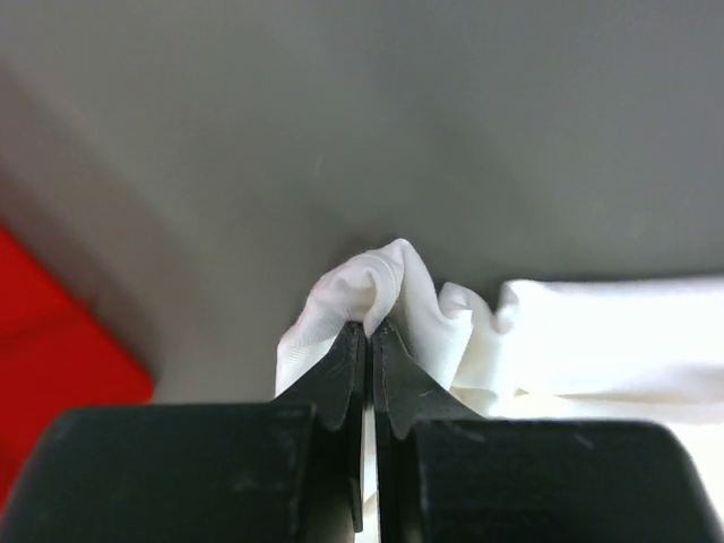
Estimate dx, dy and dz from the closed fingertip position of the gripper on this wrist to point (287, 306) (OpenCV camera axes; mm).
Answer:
(-29, -7, 9)

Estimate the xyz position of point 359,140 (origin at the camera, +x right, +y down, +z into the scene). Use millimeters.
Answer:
(-3, -41, 136)

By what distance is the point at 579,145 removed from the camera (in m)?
0.121

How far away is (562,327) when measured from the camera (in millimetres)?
135

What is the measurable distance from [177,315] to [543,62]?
152 mm

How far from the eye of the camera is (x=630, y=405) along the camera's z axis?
0.138 m

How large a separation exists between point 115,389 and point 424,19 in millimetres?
166

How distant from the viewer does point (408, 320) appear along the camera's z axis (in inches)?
5.48

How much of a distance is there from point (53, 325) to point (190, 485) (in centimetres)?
17.3

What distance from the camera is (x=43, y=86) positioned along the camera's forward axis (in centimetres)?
16.0

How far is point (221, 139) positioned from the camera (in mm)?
148

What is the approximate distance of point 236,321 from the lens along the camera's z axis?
0.165 m

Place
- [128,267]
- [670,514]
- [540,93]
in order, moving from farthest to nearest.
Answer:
[128,267], [540,93], [670,514]

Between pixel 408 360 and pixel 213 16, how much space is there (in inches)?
4.80

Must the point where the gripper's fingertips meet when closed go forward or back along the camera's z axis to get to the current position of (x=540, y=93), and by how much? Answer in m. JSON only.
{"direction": "back", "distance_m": 0.029}

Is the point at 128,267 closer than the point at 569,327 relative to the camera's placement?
No

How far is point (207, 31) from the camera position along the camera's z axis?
5.50 inches

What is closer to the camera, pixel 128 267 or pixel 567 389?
pixel 567 389

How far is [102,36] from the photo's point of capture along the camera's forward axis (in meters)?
0.149

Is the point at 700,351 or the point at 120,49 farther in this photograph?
the point at 120,49

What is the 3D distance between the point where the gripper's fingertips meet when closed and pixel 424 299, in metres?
0.023

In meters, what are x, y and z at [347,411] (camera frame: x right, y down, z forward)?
(-0.003, 0.023, 0.073)

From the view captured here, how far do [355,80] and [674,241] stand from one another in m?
0.102

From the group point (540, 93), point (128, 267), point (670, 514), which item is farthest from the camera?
point (128, 267)

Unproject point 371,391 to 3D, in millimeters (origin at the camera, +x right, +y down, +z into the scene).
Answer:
(1, 27, 98)

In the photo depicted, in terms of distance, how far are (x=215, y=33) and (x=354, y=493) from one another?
139mm

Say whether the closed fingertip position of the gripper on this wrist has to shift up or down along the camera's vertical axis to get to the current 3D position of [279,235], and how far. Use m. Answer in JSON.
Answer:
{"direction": "up", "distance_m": 0.032}
